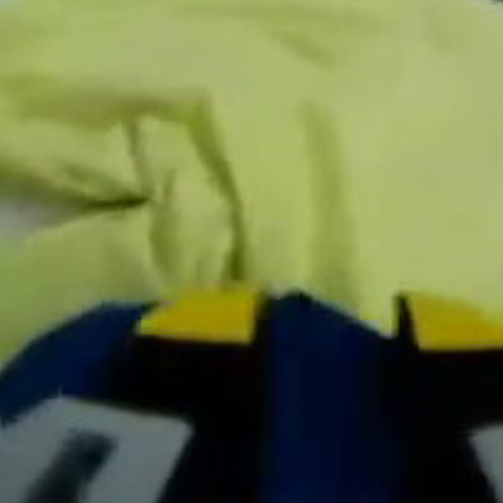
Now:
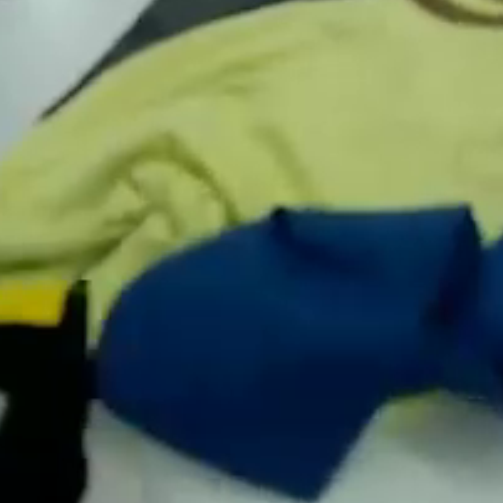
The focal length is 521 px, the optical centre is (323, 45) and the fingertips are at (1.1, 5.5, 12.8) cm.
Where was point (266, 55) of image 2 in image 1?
[347, 15]
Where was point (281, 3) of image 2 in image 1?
out of view
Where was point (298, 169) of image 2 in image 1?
[331, 176]
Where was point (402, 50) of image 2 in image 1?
[502, 98]
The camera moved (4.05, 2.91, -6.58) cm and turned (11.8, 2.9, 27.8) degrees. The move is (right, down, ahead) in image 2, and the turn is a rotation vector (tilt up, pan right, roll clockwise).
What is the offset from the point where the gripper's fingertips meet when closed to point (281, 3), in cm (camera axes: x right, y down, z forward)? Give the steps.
Match in image 1: out of view, so can't triangulate
Estimated depth ≈ 37.5 cm
Right of the camera = (x - centre x) × depth / focal length = (281 - 323) × 37.5 / 521 = -3.0 cm
Down from the camera = (y - centre y) × depth / focal length = (3 - 45) × 37.5 / 521 = -3.0 cm
Offset = (right, down, depth) - fingertips = (-3.0, -3.0, 37.5) - (1.1, 5.5, 12.8) = (-4.1, -8.5, 24.7) cm
Between the fingers? no
